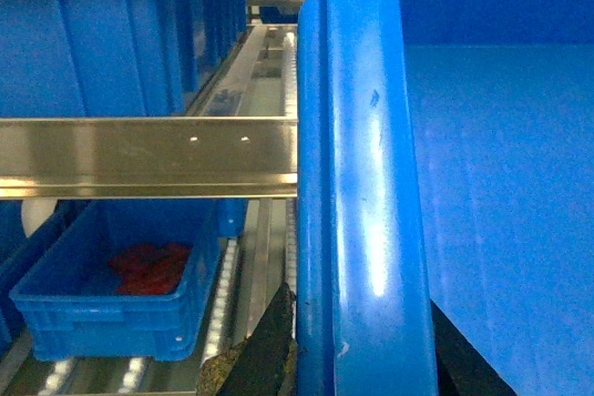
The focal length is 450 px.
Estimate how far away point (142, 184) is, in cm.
51.0
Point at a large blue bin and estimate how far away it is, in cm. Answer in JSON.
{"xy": [493, 184], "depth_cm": 25.7}
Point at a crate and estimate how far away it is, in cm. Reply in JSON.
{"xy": [86, 331], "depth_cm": 89.8}
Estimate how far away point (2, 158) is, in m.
0.485
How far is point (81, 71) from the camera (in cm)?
47.0
